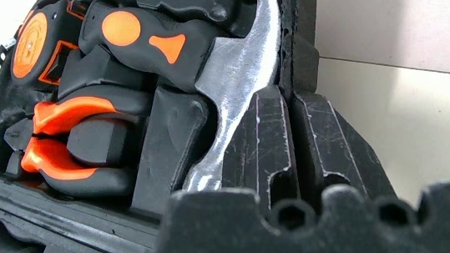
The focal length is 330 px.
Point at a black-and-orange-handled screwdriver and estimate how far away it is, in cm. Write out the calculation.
Location: (149, 42)
Endpoints: (137, 69), (158, 12)
Size in the image = sqrt((158 - 137)^2 + (69 - 12)^2) = 61 px
Physical size ≈ 2.9 cm
Depth = focal length * physical size / size in the image = 330 * 2.9 / 61 = 15.7 cm
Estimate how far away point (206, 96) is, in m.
0.12
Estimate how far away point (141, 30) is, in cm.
15.3
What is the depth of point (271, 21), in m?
0.11
